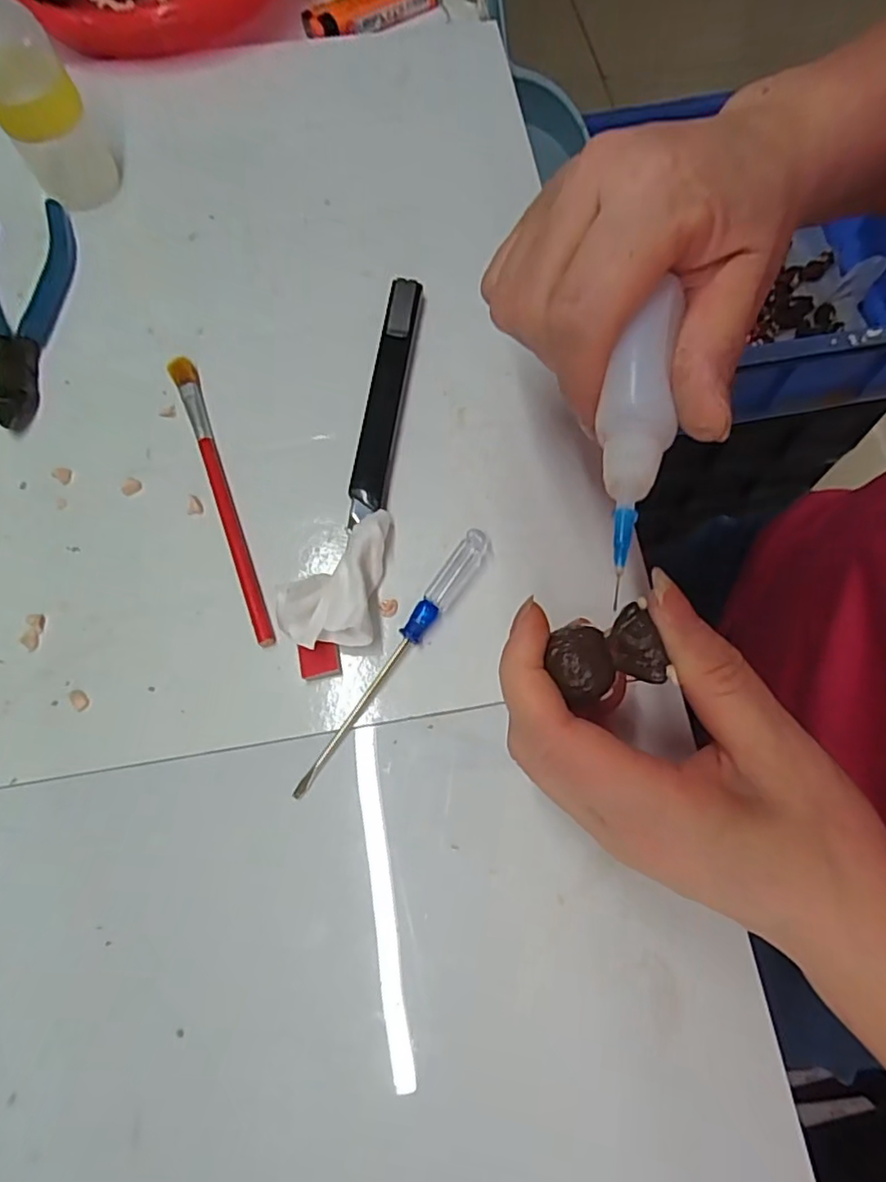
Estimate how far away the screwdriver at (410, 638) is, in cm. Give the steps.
Opposite edges: (485, 534), (297, 799)
True size across the view ≈ 12.9 cm
Size in the image = √((485 − 297)² + (799 − 534)²) = 325 px
Focal length ≈ 620 px
Depth = focal length × true size / size in the image = 620 × 12.9 / 325 = 24.6 cm
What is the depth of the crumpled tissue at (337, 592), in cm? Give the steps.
Opposite edges: (367, 515), (366, 648)
True size across the view ≈ 5.4 cm
Size in the image = √((367 − 366)² + (648 − 515)²) = 133 px
Depth = focal length × true size / size in the image = 620 × 5.4 / 133 = 25.2 cm
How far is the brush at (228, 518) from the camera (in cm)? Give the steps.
Opposite edges: (177, 357), (272, 645)
True size across the view ≈ 13.1 cm
Size in the image = √((272 − 177)² + (645 − 357)²) = 303 px
Depth = focal length × true size / size in the image = 620 × 13.1 / 303 = 26.8 cm
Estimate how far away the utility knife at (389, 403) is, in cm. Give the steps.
Opposite edges: (405, 279), (362, 520)
True size across the view ≈ 11.1 cm
Size in the image = √((405 − 362)² + (520 − 279)²) = 245 px
Depth = focal length × true size / size in the image = 620 × 11.1 / 245 = 28.1 cm
